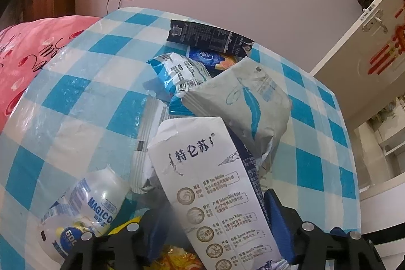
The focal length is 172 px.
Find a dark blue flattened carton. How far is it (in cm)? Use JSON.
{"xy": [206, 36], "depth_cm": 20.4}
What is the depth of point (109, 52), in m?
0.179
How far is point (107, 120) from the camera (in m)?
0.145
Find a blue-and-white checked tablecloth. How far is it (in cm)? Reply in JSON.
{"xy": [84, 102], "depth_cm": 14.1}
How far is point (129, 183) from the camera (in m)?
0.118
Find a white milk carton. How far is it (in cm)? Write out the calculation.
Position in the image: (212, 191)
Opposite edges: (176, 219), (253, 185)
Apparent size = sqrt((253 - 176)^2 + (219 - 185)^2) = 84 px
True size: about 5.3 cm
Distance = focal length * true size / apparent size = 172 * 5.3 / 84 = 10.9 cm
